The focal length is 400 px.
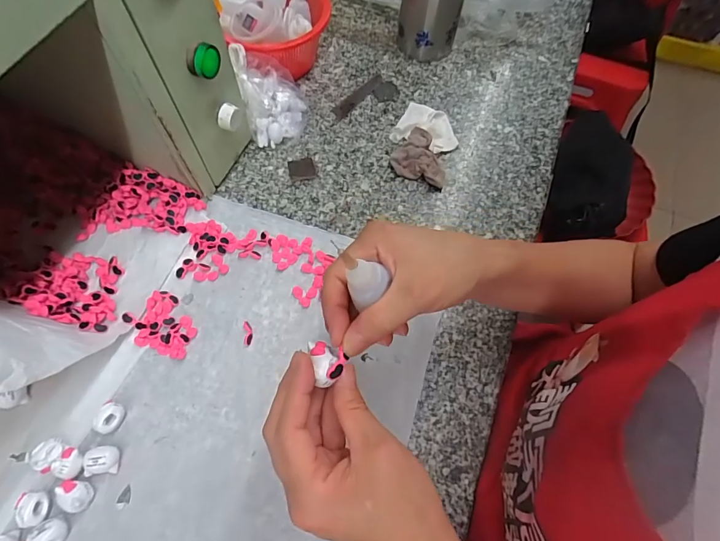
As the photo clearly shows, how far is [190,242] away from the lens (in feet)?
1.400

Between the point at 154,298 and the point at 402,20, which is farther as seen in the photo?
the point at 402,20

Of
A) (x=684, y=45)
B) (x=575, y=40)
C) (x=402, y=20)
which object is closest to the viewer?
(x=402, y=20)

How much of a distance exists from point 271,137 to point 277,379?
285mm

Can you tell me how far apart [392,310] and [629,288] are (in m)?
0.217

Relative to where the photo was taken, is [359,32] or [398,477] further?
[359,32]

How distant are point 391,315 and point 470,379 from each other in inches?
7.56

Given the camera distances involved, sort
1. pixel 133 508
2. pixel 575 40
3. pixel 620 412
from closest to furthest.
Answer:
pixel 620 412, pixel 133 508, pixel 575 40

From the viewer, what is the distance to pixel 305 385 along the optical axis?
224 mm

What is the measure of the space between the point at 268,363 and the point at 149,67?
267 millimetres

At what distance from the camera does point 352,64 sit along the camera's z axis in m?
0.559

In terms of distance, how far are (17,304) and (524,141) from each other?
1.880 ft

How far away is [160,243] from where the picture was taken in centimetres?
41.5

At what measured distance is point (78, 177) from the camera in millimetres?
424

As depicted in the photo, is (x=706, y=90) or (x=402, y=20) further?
(x=706, y=90)

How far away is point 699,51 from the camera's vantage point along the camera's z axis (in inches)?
62.58

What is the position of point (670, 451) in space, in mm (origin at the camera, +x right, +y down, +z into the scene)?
(137, 80, 177)

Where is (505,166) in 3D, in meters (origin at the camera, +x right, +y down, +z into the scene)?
(0.180, -0.127, 0.496)

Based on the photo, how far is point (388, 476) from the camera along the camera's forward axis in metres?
0.209

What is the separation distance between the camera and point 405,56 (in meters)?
0.566

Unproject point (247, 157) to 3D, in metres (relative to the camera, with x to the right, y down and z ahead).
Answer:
(-0.136, -0.137, 0.488)

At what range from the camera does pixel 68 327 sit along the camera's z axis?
356 mm

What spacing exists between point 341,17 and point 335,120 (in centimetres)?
20.5
